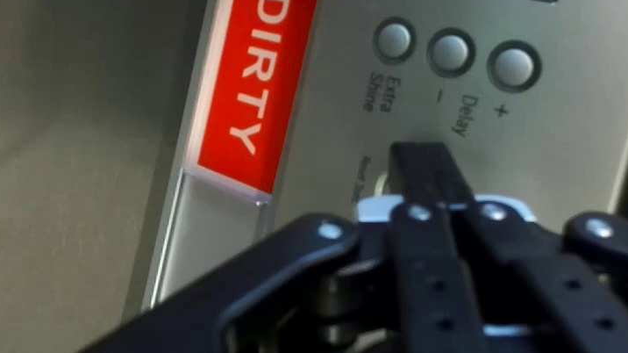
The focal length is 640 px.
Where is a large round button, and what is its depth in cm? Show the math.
Position in the image: (453, 48)
Edges: (428, 53), (473, 53)
Size in pixels = 473 - 428 = 45 px
Real size ≈ 1.2 cm
Depth = focal length · real size / size in pixels = 640 · 1.2 / 45 = 17.1 cm
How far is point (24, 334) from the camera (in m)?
0.31
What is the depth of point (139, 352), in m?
0.09
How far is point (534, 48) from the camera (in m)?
0.17
